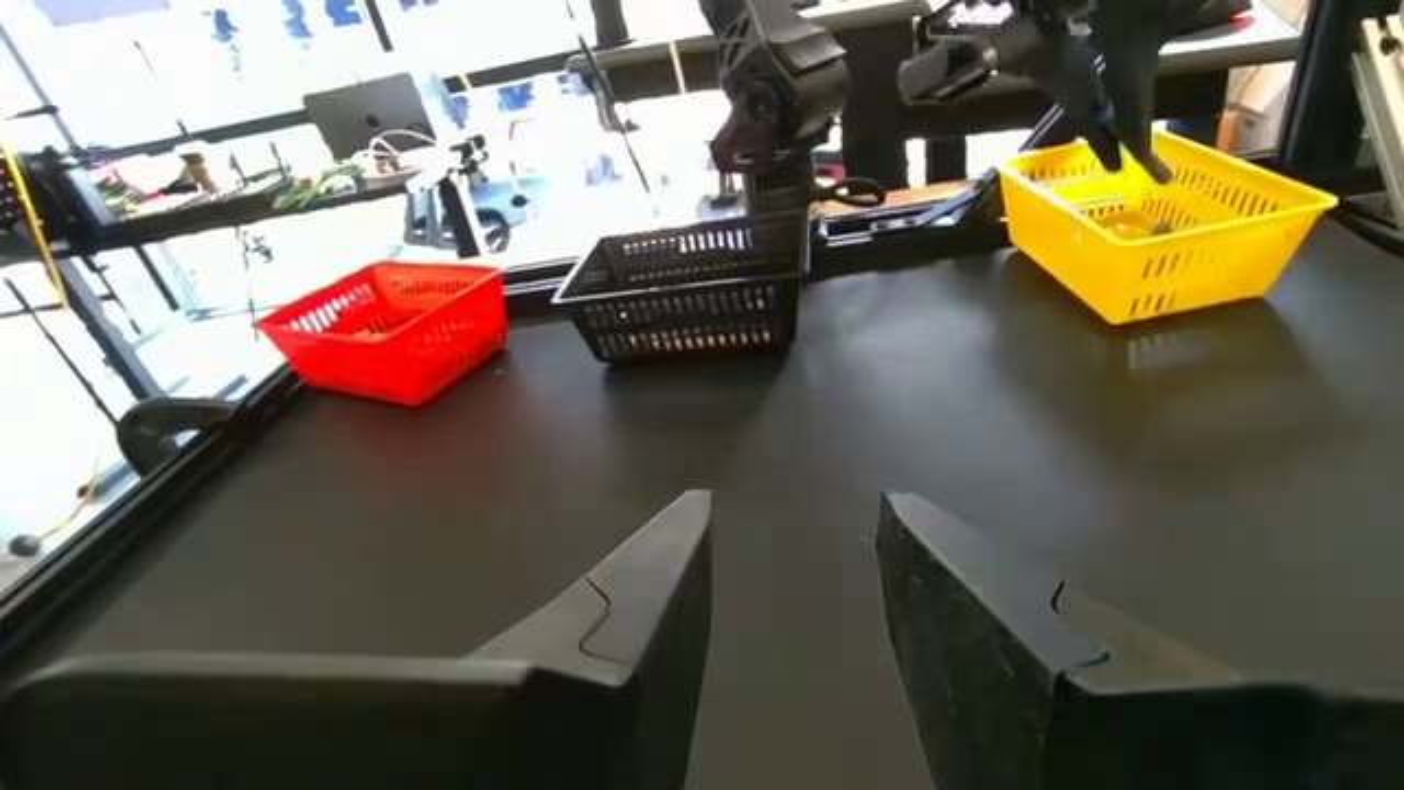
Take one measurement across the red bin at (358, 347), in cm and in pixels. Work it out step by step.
Physical size ~ 16.9 cm
Edge pixels: (259, 328), (505, 337)
Size in the image = sqrt((505 - 259)**2 + (337 - 328)**2) = 246 px
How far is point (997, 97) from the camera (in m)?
0.731
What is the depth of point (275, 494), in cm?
39.9
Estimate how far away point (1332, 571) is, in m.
0.235
